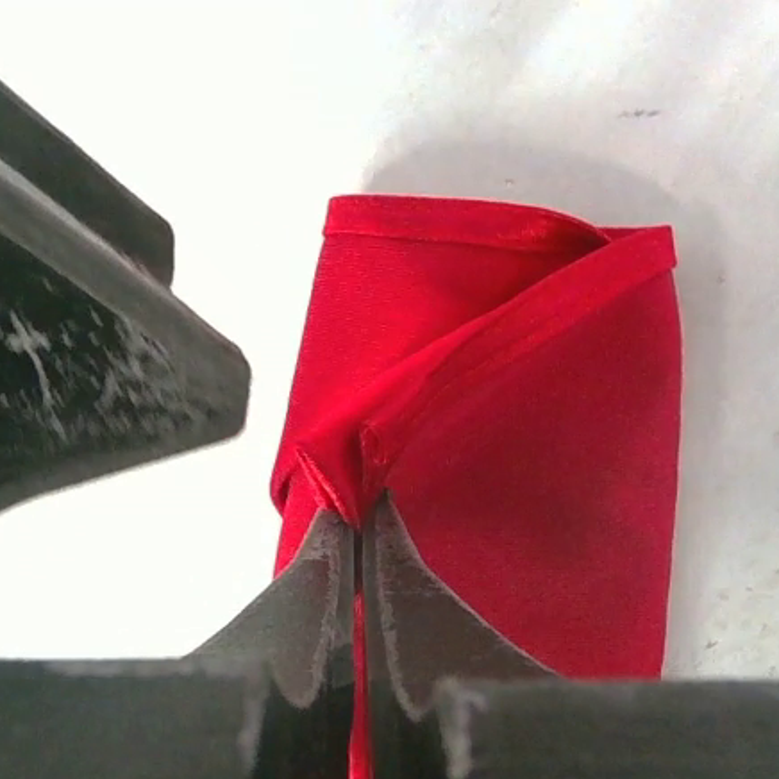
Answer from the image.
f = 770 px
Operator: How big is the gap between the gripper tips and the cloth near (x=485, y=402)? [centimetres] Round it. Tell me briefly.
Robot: Around 3 centimeters, I'd say.
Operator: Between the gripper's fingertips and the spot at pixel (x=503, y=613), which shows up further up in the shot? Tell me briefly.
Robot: In the shot, the gripper's fingertips appear further up.
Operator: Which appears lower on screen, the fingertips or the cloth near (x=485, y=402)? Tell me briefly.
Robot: In the 2D image, the fingertips appear lower than the cloth near (x=485, y=402).
